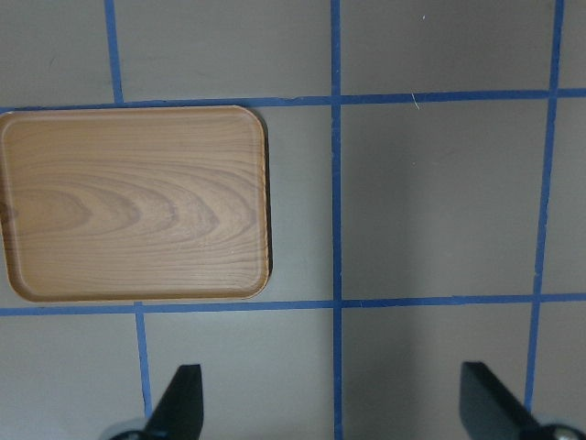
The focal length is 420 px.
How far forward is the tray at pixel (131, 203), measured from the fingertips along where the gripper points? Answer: Close to 13.3 inches.
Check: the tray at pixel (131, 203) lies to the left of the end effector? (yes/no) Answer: yes
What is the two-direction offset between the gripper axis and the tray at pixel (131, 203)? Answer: You'd move 8.0 inches to the left and 1.7 inches up.
